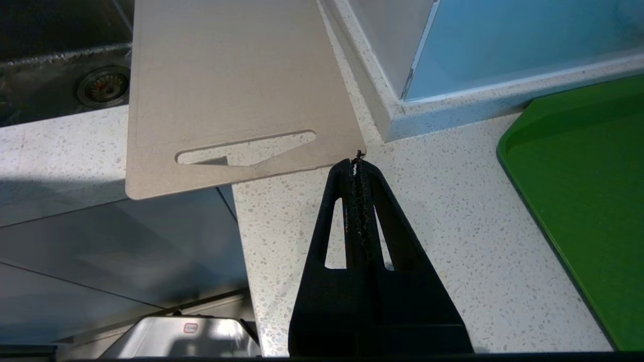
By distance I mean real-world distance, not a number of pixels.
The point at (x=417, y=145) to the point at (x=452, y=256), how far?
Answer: approx 0.127 m
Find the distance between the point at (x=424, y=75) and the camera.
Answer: The depth is 0.300 m.
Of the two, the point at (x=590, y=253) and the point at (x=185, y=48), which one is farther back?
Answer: Probably the point at (x=185, y=48).
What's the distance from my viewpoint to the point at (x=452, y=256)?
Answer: Maybe 0.306 m.
